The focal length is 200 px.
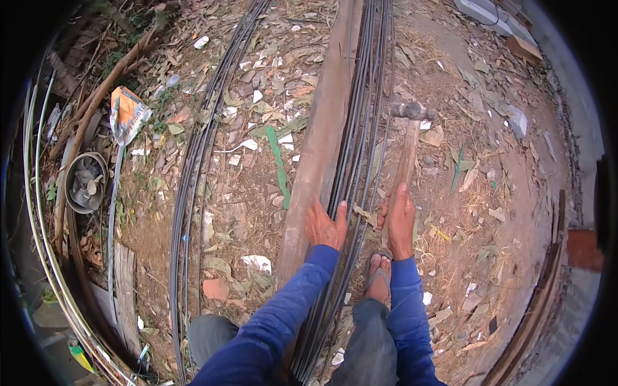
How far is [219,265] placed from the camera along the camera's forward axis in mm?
683

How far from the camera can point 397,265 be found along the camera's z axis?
1.198 feet

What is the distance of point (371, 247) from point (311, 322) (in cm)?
33.5

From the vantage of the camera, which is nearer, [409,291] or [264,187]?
[409,291]

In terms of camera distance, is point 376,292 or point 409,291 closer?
point 409,291

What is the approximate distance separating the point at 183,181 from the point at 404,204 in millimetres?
765

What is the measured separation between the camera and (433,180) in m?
0.598

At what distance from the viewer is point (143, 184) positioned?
2.244 ft

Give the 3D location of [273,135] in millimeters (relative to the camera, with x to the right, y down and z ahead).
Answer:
(-119, -244, 670)

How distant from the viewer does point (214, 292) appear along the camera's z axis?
0.674 m

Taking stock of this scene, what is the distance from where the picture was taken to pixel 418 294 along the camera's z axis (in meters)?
0.319

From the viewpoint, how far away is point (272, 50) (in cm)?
65.4

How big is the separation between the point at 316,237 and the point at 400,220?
20.3 cm

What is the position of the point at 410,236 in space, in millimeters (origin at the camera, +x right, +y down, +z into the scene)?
(204, 63, 349)

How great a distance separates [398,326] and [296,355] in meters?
0.483

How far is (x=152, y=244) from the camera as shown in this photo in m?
0.678

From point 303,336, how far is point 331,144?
2.154ft

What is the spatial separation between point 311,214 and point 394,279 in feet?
0.839

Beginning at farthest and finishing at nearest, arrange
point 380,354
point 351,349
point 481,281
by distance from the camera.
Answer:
point 481,281 > point 351,349 > point 380,354

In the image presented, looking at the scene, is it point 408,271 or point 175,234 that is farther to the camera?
point 175,234

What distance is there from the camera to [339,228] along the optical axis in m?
0.454

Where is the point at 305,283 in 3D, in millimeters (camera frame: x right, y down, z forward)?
(-4, 165, 388)

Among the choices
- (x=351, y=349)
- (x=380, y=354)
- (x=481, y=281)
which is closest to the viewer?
(x=380, y=354)
